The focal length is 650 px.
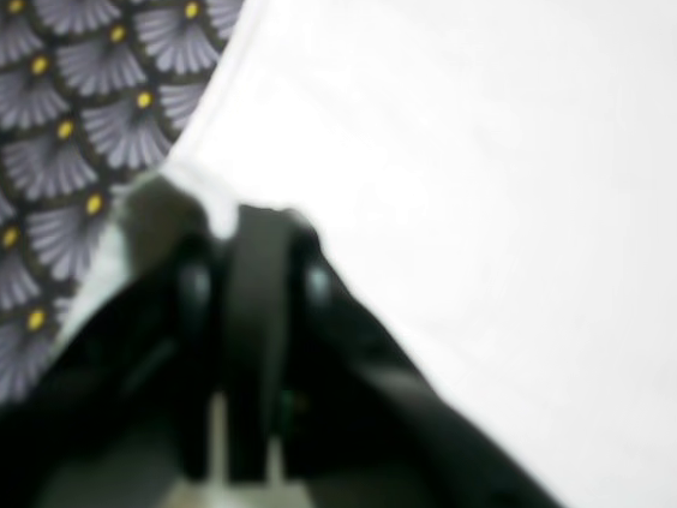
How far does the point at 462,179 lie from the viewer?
9.04 inches

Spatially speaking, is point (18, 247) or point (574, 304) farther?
point (574, 304)

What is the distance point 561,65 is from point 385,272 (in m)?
0.104

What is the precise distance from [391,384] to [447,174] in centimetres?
15.8

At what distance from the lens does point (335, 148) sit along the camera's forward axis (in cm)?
22.4

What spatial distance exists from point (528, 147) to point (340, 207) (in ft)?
0.231

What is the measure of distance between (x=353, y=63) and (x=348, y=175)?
44 mm

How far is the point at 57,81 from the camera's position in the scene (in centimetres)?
21.3

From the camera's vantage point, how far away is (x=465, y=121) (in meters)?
0.237

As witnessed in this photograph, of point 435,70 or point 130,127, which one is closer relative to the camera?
point 130,127

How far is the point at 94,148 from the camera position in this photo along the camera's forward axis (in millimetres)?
207

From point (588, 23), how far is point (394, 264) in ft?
0.402

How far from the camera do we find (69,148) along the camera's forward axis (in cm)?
20.5

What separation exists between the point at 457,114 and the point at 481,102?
10 mm

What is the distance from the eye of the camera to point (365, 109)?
0.759 ft

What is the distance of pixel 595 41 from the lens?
0.258 m

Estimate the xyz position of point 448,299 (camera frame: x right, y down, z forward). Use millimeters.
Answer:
(34, 15, 214)

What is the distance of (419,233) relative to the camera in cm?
22.0

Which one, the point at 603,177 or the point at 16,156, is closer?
the point at 16,156

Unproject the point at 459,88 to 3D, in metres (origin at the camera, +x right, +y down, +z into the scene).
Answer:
(0.041, -0.057, 0.241)

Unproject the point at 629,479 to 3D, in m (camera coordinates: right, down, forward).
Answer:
(0.086, 0.068, 0.208)
